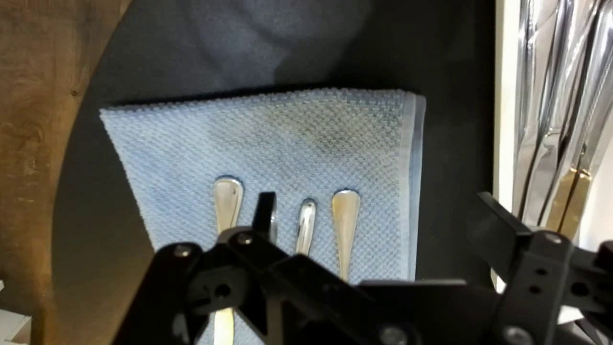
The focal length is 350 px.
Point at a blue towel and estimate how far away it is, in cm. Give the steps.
Pixel: (307, 144)
Endpoints: (129, 181), (419, 187)
Size in the image = √((419 − 129)² + (187 − 181)²) = 290 px
Real size ≈ 21.5 cm
Distance from the camera = focal length × real size / size in the image = 350 × 21.5 / 290 = 25.9 cm
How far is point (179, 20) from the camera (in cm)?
22.5
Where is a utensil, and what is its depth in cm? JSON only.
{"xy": [346, 199], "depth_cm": 26.1}
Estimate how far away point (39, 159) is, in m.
1.18
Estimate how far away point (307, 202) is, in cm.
26.3
